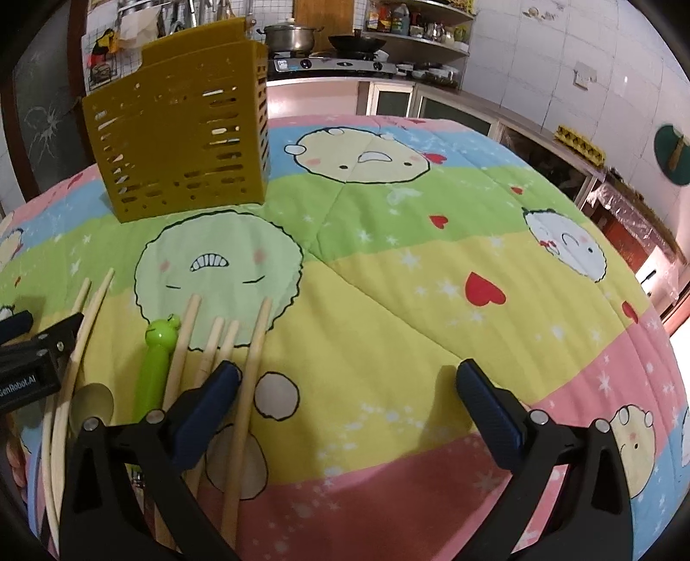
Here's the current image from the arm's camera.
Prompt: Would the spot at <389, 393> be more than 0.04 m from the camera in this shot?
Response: yes

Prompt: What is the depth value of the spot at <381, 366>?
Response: around 0.117 m

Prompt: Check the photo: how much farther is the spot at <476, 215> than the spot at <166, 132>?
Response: around 0.055 m

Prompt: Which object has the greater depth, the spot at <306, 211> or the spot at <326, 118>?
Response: the spot at <326, 118>

